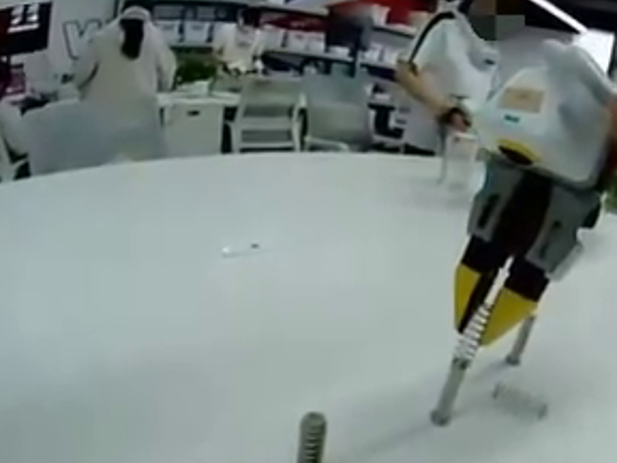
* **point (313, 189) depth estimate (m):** 0.93
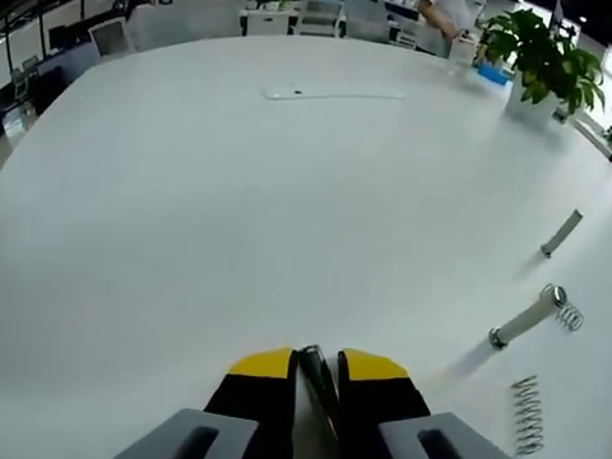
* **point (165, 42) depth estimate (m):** 0.71
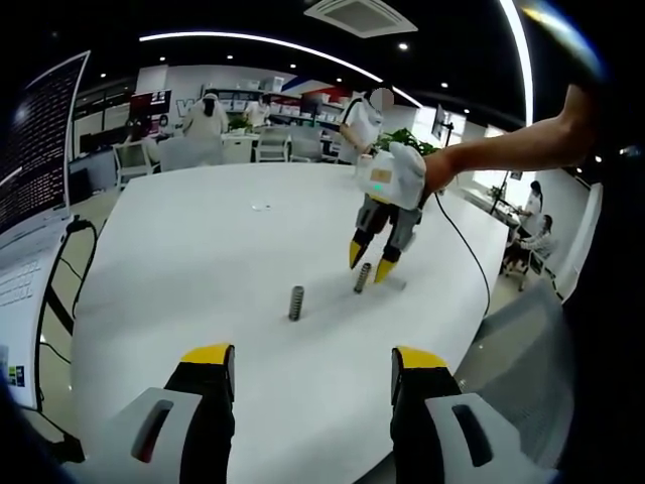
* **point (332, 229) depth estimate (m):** 0.54
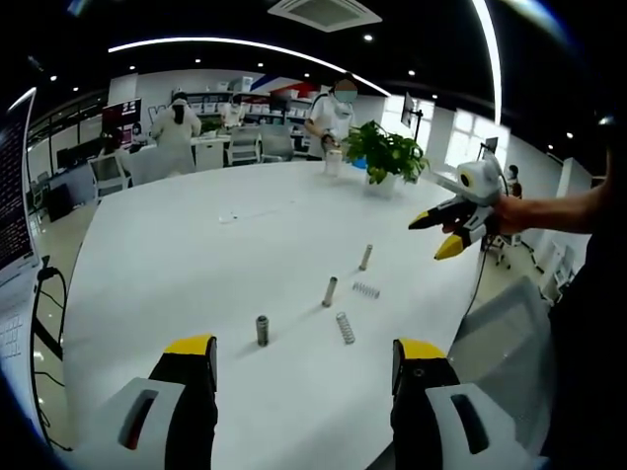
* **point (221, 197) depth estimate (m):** 0.67
